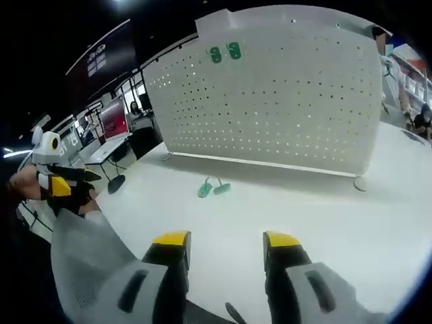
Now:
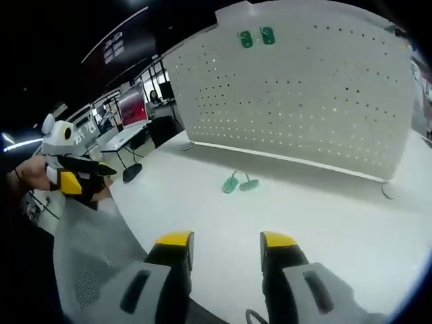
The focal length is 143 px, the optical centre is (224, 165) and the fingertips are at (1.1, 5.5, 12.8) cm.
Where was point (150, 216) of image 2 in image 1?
[136, 223]
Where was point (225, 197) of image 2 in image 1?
[200, 201]
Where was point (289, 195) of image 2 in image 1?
[259, 195]
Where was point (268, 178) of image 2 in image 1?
[240, 182]
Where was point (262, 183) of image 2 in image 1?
[233, 187]
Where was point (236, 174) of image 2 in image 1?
[209, 179]
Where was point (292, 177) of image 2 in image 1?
[263, 179]
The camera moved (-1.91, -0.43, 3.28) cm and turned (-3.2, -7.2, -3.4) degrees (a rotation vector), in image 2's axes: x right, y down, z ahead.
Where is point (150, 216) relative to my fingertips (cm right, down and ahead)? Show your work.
Same point in image 1: (136, 223)
Lens distortion: too large to triangulate
Estimated depth ≈ 30.1 cm
Right of the camera ≈ -18.3 cm
Down from the camera ≈ 12.4 cm
From the fingertips = (right, down, depth) - fingertips = (-18.3, 12.4, 30.1) - (1.1, 5.5, 12.8) = (-19.4, 6.9, 17.3) cm
Between the fingers? no
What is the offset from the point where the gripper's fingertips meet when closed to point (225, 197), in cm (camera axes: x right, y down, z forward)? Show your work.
Same point in image 1: (200, 201)
Lens distortion: small
Without the rotation = (200, 201) rotated by (3.2, 7.2, 3.4) degrees = (217, 191)
Parallax in x = 217 - 225 = -8 px, too small to triangulate
Estimated depth ≈ 30.9 cm
Right of the camera = (x - centre x) · depth / focal length = (225 - 224) · 30.9 / 143 = 0.2 cm
Down from the camera = (y - centre y) · depth / focal length = (197 - 165) · 30.9 / 143 = 6.9 cm
From the fingertips = (right, down, depth) - fingertips = (0.2, 6.9, 30.9) - (1.1, 5.5, 12.8) = (-0.9, 1.4, 18.1) cm
Between the fingers? no
